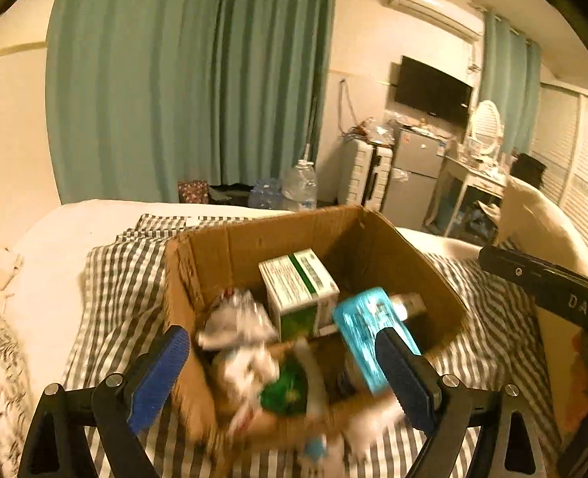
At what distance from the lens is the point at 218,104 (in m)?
1.795

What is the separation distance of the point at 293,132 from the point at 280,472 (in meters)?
2.134

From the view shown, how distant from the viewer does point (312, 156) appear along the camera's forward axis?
2034mm

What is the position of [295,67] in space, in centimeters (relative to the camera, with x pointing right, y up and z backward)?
(3.3, 138.4, -167.2)

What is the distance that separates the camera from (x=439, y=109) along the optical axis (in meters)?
1.643

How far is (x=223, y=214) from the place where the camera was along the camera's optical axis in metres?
0.551

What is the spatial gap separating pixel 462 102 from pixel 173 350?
2.455 meters

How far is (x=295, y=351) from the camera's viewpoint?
0.931 feet

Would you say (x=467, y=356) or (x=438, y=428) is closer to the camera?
(x=438, y=428)

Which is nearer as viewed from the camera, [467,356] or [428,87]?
[467,356]

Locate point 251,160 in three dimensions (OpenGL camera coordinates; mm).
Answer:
(-365, 696, -2111)

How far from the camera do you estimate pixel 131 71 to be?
29.67 inches

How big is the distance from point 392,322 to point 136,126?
1.250m

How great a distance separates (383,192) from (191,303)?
169.7cm

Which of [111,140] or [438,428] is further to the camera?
[111,140]

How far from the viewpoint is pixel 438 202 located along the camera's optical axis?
197.8cm

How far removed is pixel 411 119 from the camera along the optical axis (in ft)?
5.768
